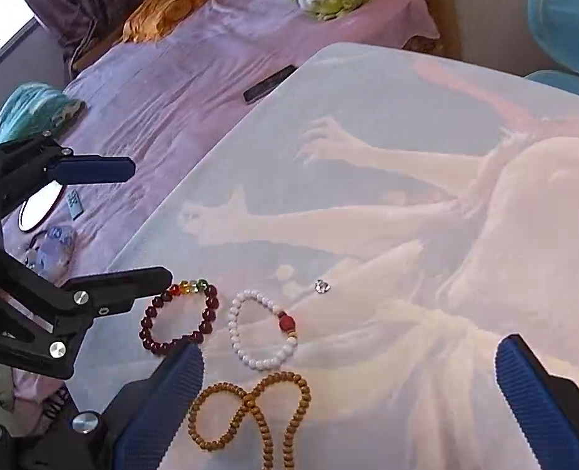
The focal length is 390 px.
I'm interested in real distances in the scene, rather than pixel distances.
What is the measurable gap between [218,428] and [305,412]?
60 mm

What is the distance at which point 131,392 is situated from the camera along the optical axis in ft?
0.28

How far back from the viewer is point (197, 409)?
0.773 ft

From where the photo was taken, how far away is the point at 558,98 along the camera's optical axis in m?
0.26

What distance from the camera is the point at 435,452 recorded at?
6.68 inches

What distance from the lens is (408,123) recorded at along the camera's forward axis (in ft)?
1.01

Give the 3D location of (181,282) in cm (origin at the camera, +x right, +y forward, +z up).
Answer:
(-8.8, 29.9, -3.8)

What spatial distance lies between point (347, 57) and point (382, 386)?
353 mm

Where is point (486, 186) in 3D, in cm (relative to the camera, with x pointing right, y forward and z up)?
(13.9, 24.6, 3.5)

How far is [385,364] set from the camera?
0.21 metres

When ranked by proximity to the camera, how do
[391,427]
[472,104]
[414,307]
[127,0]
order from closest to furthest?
1. [391,427]
2. [414,307]
3. [472,104]
4. [127,0]

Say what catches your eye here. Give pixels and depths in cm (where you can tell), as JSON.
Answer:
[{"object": "pink cover", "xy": [223, 57], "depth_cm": 109.2}, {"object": "long tan wooden bead necklace", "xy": [271, 457]}]

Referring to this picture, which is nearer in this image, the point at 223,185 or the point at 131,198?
the point at 223,185

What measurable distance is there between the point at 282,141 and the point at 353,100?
80 millimetres

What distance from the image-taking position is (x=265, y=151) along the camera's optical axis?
0.36 m

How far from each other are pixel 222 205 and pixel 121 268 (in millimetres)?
120

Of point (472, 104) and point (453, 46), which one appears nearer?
point (472, 104)

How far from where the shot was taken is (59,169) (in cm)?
19.8
